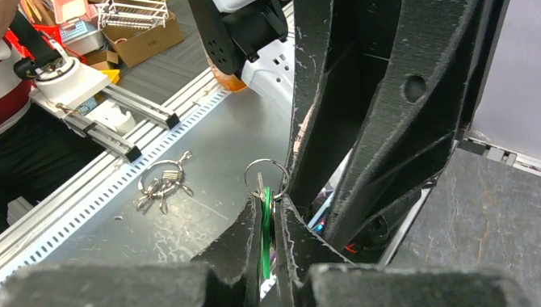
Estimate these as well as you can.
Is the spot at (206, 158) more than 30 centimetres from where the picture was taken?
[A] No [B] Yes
B
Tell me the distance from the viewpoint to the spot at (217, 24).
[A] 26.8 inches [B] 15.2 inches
B
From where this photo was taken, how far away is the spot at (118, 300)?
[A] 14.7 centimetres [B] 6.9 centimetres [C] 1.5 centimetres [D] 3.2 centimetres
D
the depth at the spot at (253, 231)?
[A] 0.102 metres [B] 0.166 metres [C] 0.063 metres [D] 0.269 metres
A
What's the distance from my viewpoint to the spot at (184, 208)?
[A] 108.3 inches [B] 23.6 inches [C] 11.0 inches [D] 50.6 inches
B
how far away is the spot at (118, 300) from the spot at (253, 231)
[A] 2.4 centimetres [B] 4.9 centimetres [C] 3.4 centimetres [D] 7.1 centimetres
D
